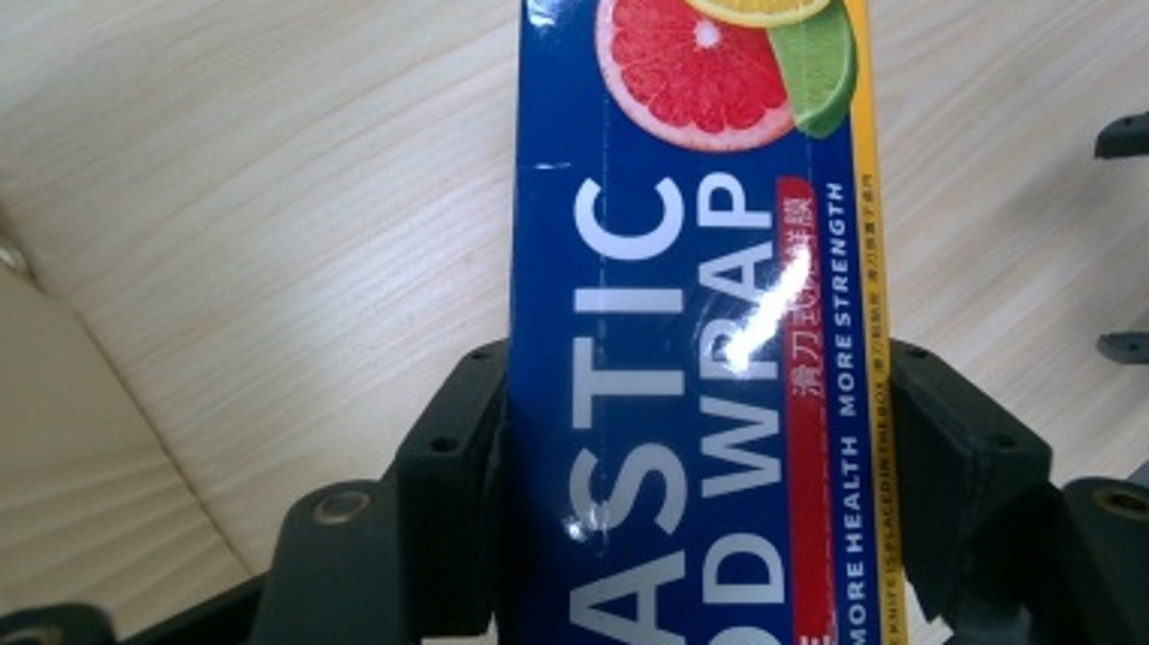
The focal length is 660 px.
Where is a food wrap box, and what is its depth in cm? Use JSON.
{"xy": [704, 580], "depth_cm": 8.3}
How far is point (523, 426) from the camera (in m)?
0.086
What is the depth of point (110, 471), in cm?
21.3
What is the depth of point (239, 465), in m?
0.265
